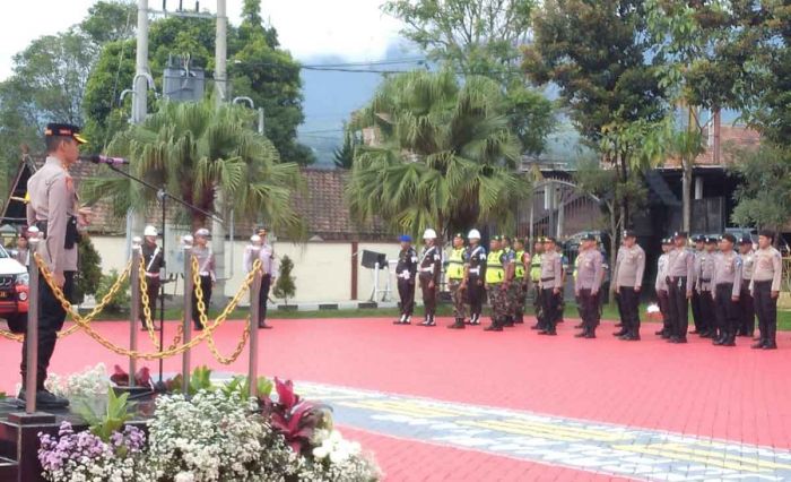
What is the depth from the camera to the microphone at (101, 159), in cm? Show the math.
Edge pixels: (80, 157), (129, 162)
Physical size parallel to the image plane ≈ 33.8 cm
Size in pixels = √((129 - 80)² + (162 - 157)²) = 49 px
Focal length ≈ 1240 px
Depth = focal length × physical size / size in pixels = 1240 × 33.8 / 49 = 855.3 cm
